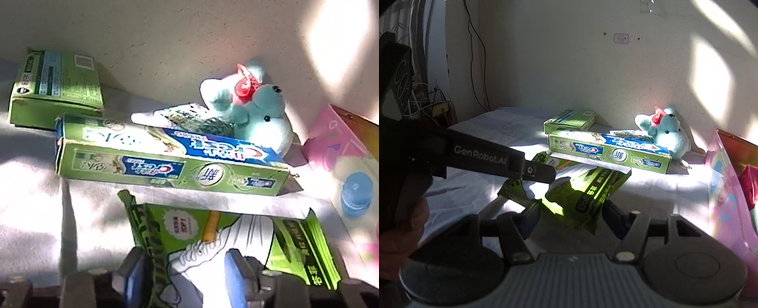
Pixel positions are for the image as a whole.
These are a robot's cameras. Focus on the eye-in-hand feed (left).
<question>Report the depth value at the smaller green box at (57, 89).
(A) 3.2 cm
(B) 28.4 cm
(C) 6.6 cm
(D) 13.7 cm</question>
<answer>B</answer>
<question>What's the additional depth of the teal plush at (257, 106) compared with point (57, 233)?
(A) 29.7 cm
(B) 7.3 cm
(C) 14.7 cm</question>
<answer>C</answer>
<question>Judging by depth only, is point (177, 141) nearer to the viewer than the flat patterned sachet at (188, 115)?
(A) No
(B) Yes</question>
<answer>B</answer>
<question>Give me the range from the camera to the green Crest toothpaste box at (174, 162).
(A) 43.6 cm
(B) 26.8 cm</question>
<answer>B</answer>
<question>Give an estimate of the distance between point (106, 235) and the teal plush at (257, 106).
(A) 20.2 cm
(B) 10.5 cm</question>
<answer>A</answer>
